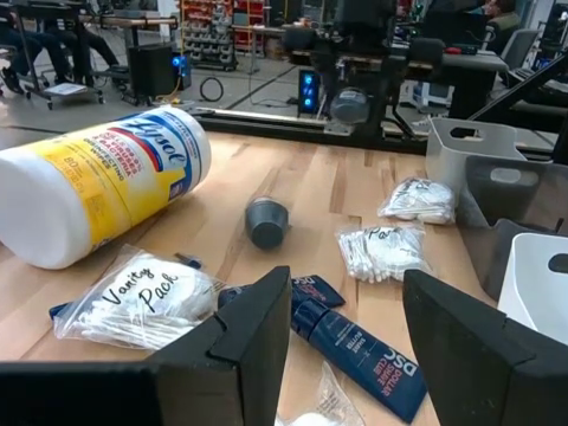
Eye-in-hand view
Sorting by position in the frame with the highest in the image listed first, which of the canister or the white packet at pixel (139, 301) comes first?
(a) the white packet
(b) the canister
b
If this photo were printed on thin paper and held up to a light, would the dark tube look to the right or left of the canister when seen from the back?
(a) left
(b) right
a
In pixel coordinates with the origin at the top-left and y increasing downward, which has the larger y value: the canister or the white packet at pixel (139, 301)?
(a) the canister
(b) the white packet
b
Suppose a bug flipped the camera feed horizontally. Would the dark tube then show up to the left or right of the canister?
(a) left
(b) right
a
The white packet at pixel (139, 301) lands on which side, right or left, if the image is flipped side-to-side?
(a) right
(b) left
a
